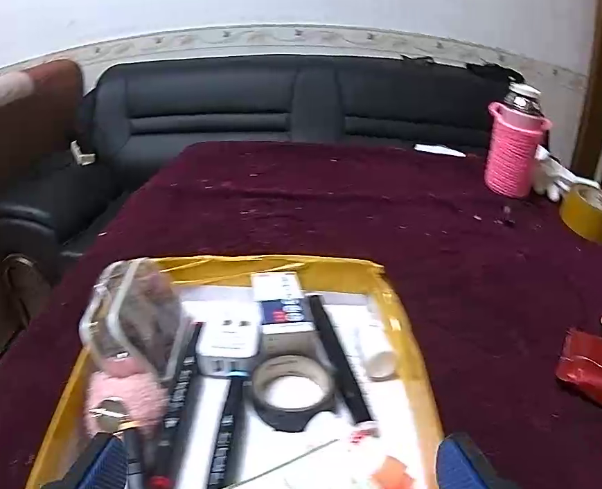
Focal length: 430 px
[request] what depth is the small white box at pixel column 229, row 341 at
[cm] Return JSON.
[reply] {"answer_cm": 29.1}
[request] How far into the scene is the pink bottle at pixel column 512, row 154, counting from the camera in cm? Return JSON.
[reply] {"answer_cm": 61.2}
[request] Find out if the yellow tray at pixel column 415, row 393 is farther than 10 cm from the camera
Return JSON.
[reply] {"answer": true}
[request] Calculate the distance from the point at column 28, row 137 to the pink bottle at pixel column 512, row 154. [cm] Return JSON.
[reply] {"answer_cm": 150.9}
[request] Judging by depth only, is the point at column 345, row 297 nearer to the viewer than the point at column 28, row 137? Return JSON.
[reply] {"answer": true}
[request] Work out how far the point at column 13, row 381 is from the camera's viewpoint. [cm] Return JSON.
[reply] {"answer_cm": 26.8}
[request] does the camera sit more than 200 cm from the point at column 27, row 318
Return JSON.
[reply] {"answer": false}
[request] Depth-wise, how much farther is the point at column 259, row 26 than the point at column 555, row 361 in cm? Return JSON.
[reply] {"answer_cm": 129.8}
